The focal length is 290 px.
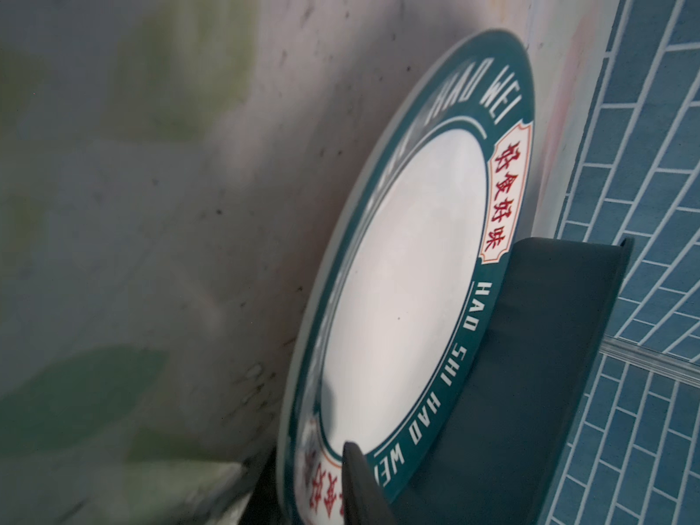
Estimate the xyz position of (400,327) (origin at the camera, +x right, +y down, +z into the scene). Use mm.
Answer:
(20, 26, 125)

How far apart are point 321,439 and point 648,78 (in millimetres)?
568

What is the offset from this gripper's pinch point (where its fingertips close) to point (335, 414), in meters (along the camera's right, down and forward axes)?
(0.007, -0.009, 0.010)

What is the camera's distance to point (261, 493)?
6.4 centimetres

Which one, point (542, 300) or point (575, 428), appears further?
point (575, 428)

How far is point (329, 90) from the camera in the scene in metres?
0.07

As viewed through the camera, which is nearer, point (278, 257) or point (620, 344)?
point (278, 257)

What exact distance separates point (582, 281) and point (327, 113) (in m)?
0.22

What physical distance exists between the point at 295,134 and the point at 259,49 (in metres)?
0.01

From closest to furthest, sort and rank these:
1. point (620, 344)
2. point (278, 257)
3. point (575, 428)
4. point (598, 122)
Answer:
point (278, 257) → point (598, 122) → point (575, 428) → point (620, 344)

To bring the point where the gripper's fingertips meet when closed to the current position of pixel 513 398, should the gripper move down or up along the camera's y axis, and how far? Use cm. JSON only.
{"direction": "down", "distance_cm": 1.9}

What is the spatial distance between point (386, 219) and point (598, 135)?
56.1 cm

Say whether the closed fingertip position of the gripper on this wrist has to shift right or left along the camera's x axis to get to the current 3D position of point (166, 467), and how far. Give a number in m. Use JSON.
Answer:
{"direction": "left", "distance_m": 0.026}

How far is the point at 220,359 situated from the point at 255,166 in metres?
0.04

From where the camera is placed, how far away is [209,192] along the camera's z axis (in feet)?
0.17

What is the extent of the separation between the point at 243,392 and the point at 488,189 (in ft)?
0.47

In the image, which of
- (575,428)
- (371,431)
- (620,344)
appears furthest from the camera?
(620,344)

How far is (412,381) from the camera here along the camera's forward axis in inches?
6.06

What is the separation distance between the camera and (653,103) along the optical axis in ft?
1.47

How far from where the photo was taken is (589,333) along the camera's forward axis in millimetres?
193

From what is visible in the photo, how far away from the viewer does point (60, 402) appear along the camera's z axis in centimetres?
3.8

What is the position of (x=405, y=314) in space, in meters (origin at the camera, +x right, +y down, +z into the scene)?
(0.022, 0.021, 0.126)

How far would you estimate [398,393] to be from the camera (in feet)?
0.47

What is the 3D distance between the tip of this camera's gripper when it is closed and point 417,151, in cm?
9.4

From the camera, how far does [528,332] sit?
0.691 ft

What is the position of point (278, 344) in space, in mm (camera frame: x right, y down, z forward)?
(-19, 21, 74)

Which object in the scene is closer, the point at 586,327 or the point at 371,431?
the point at 371,431
